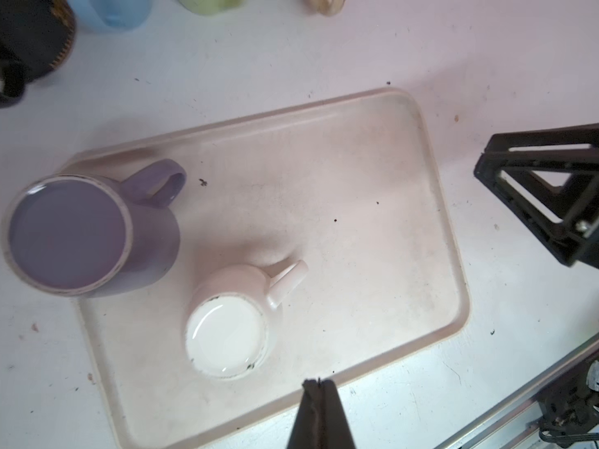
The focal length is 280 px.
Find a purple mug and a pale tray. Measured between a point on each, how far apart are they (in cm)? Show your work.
Purple mug: at (91, 234), depth ≈ 18.0 cm
Pale tray: at (314, 181), depth ≈ 29.9 cm
Gap in the image plane ≈ 15.6 cm
Depth gap = 29.9 - 18.0 = 11.9 cm
Total distance = sqrt(gap in the image plane^2 + depth gap^2) = sqrt(15.6^2 + 11.9^2) = 19.6 cm
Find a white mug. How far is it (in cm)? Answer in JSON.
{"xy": [232, 320], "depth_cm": 18.0}
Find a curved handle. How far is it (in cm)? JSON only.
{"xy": [3, 99], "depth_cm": 19.7}
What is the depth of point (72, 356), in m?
0.25
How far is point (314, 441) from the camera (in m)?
0.07
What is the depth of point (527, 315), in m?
0.35
